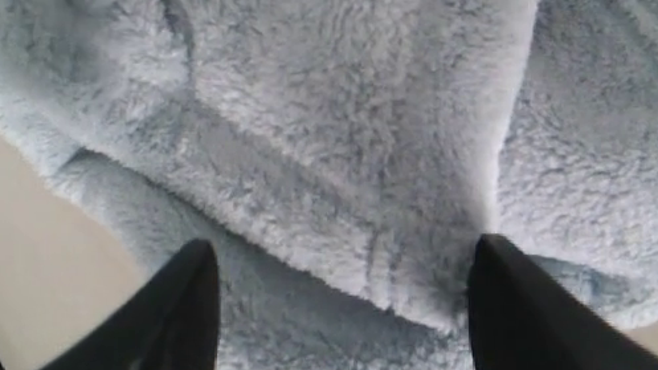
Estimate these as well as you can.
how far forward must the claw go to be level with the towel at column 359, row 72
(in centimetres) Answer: 2.0
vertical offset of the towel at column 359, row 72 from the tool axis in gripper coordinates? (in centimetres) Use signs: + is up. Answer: 3.4
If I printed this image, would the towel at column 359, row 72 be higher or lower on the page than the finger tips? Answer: higher
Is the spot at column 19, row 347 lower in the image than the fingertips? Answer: yes
